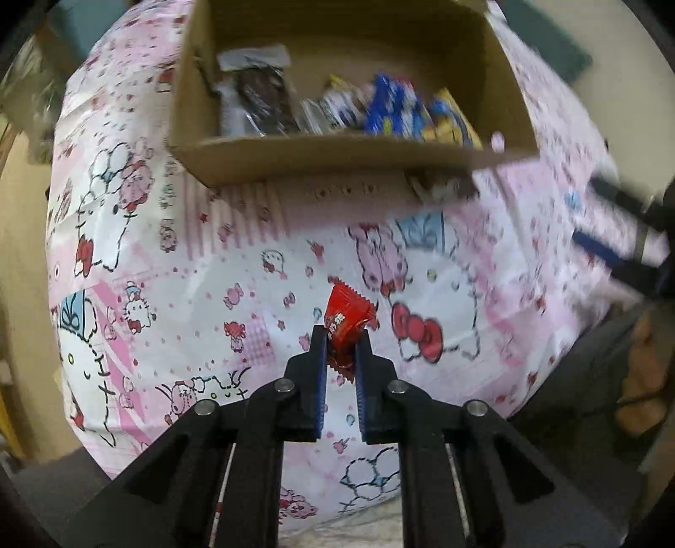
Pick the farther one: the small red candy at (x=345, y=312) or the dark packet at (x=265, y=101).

the dark packet

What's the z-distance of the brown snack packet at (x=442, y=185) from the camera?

roughly 22.5 cm

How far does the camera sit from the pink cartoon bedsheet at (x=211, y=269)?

roughly 17.3 cm

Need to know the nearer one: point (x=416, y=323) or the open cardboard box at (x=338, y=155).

the open cardboard box at (x=338, y=155)

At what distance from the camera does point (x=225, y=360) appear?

roughly 16.1 cm

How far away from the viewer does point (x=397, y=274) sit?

roughly 20.9 cm

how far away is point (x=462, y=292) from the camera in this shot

roughly 21.6 cm

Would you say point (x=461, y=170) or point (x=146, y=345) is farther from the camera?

point (x=461, y=170)

